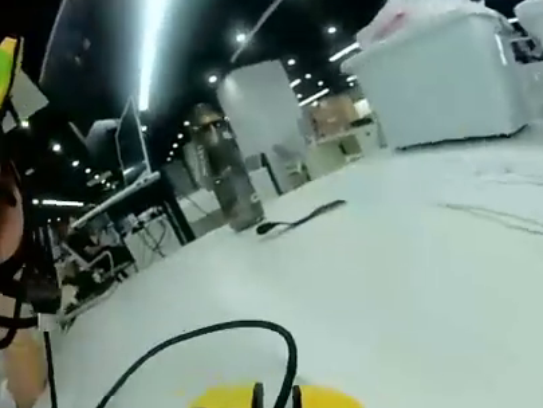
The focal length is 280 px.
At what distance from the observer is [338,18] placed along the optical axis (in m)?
4.09

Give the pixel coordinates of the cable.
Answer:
(178, 338)

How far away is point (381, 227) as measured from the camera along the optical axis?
27.4 cm

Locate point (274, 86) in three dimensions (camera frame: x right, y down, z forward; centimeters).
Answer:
(3.1, -223.3, 505.0)

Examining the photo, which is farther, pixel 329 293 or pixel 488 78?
pixel 488 78

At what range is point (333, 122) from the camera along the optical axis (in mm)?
4193

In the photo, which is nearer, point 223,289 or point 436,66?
point 223,289

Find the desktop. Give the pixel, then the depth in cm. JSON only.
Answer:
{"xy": [447, 326], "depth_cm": 11.5}

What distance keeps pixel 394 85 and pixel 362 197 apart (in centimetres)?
37.6

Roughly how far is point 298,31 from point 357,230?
16.775ft

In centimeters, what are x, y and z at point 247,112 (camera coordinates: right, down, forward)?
(-43.2, -164.0, 484.7)

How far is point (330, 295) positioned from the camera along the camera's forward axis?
0.19 m

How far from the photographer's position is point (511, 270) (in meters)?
0.12

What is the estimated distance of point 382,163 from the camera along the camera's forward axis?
24.40 inches

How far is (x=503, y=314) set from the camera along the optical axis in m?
0.10

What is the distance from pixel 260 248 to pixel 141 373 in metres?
0.22

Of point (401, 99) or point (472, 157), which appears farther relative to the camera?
point (401, 99)

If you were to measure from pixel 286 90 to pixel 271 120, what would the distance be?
75.3 cm

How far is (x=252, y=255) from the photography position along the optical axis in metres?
0.35
